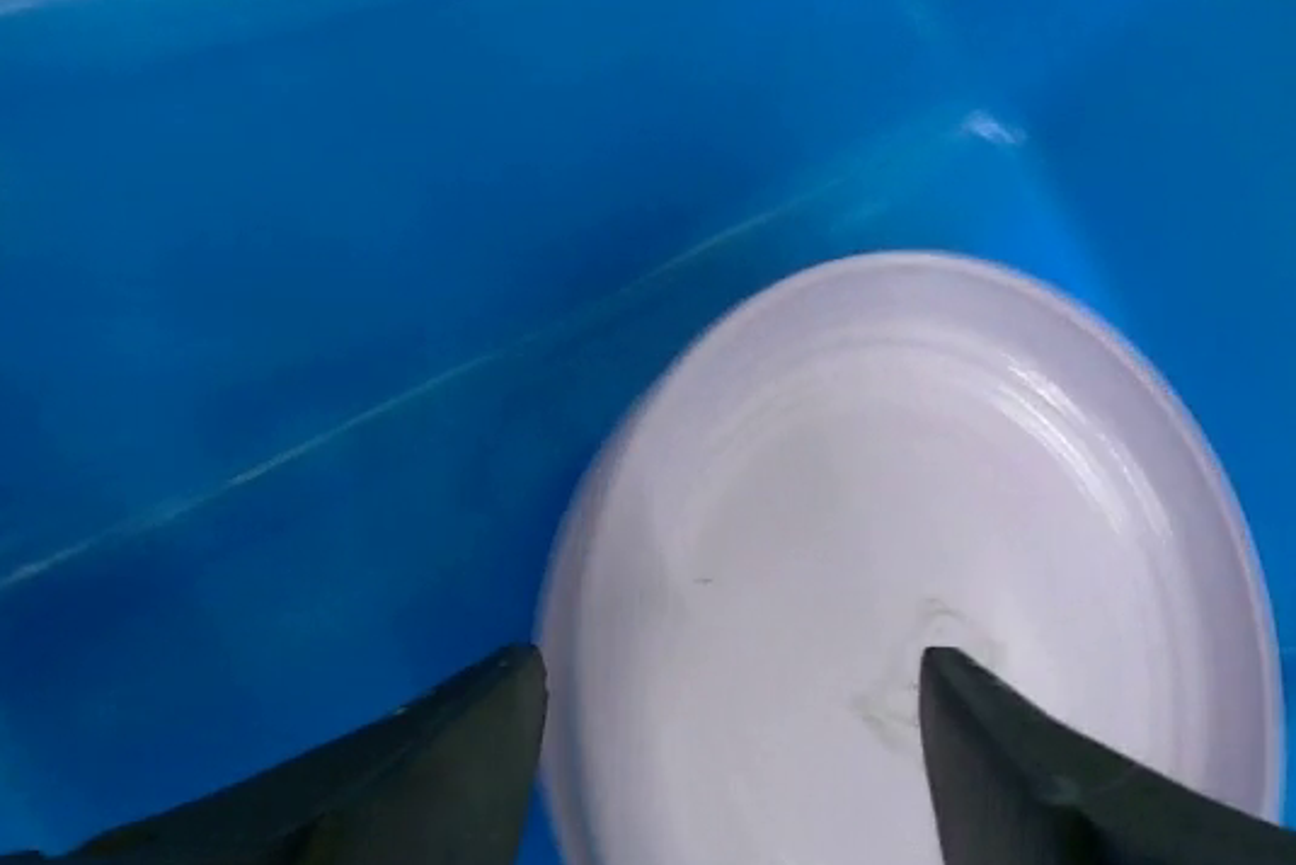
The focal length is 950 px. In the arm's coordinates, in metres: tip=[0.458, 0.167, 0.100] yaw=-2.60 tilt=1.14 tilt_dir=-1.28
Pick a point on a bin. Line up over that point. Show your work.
Bin: pixel (316, 284)
Spot straight below the gripper: (632, 683)
Gap right in the image ≈ -0.065 m
Gap up in the image ≈ 0.081 m
Image right, in the arm's axes = (cos(yaw), sin(yaw)) = (cos(-2.60), sin(-2.60)) = (-0.857, -0.516)
Image up, in the arm's axes = (-sin(yaw), cos(yaw)) = (0.516, -0.857)
Move = gap right · image right + gap up · image up = -0.065 · (-0.857, -0.516) + 0.081 · (0.516, -0.857) = (0.098, -0.036) m
New position = tip + move = (0.458, 0.167) + (0.098, -0.036) = (0.556, 0.131) m
Distance to move = √(0.098² + (-0.036)²) = 0.104 m
Lined up to begin with (within 0.02 m)? 0.104 ≥ 0.02, so no
